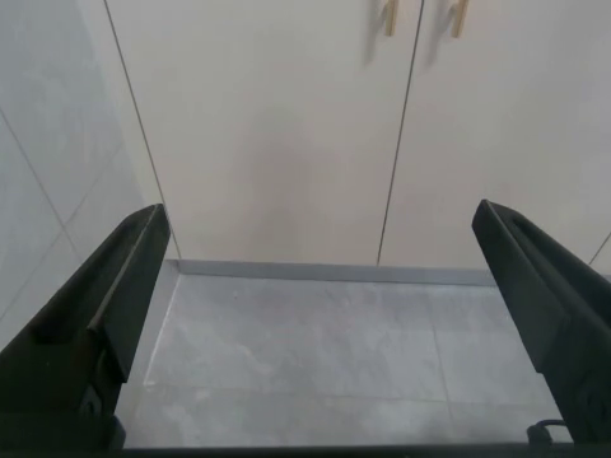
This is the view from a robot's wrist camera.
what depth is the spot at pixel column 99, row 79 at About 56.1 centimetres.
Determine whether the spot at pixel column 214, row 85 is positioned at a distance of less than 38 centimetres from the camera. Yes or no? No.
I want to know how far the spot at pixel column 419, row 192 is from the camera. About 71.1 centimetres.
What is the distance between the camera and the spot at pixel column 84, row 174? About 53.7 centimetres.
Camera-to-spot at pixel column 391, row 171 range? About 68.1 centimetres.
Range to the spot at pixel column 542, row 38? About 53.8 centimetres.
Now find how far the spot at pixel column 84, row 174 is from the spot at pixel column 99, row 79. About 13.6 centimetres.
Tell me the distance between the spot at pixel column 330, row 303 and the spot at pixel column 214, row 85. About 51.1 centimetres.
